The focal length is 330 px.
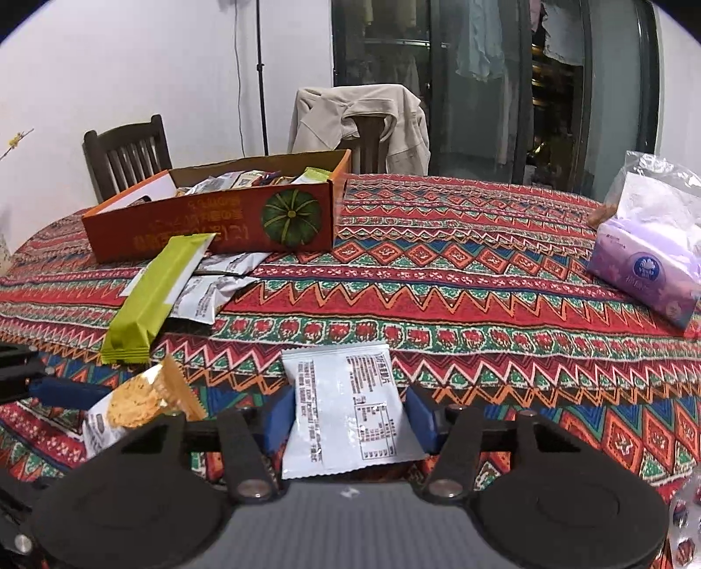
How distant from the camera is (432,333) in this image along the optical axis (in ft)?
0.671

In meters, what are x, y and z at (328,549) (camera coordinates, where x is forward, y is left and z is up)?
(0.041, 0.004, -0.036)

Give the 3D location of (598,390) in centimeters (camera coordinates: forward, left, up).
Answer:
(15.4, -15.2, -4.5)

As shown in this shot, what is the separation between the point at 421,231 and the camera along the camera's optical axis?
1.115 ft

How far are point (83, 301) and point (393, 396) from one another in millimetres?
319

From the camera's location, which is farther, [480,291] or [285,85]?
[285,85]

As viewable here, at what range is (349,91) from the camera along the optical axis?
38.76 inches

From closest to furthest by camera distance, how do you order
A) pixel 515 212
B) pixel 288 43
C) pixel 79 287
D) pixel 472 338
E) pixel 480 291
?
1. pixel 472 338
2. pixel 480 291
3. pixel 79 287
4. pixel 515 212
5. pixel 288 43

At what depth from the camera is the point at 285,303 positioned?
0.236 meters

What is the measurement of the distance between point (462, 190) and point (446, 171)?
170.3cm

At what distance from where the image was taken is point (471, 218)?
380 mm

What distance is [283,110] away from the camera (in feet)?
4.845

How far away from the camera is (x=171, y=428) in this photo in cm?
7.5

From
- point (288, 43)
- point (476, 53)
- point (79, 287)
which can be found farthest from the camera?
point (476, 53)

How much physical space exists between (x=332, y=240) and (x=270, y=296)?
8.6 centimetres

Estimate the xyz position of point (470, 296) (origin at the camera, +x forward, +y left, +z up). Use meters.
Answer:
(0.237, -0.091, 0.015)

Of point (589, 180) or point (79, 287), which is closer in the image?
point (79, 287)

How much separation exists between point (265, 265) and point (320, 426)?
19.0cm

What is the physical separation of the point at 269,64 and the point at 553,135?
282.7cm

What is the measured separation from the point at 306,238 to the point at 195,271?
10.5 centimetres

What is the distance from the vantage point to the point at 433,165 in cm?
187.0

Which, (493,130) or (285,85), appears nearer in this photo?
(285,85)

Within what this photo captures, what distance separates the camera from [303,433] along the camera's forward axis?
125 mm
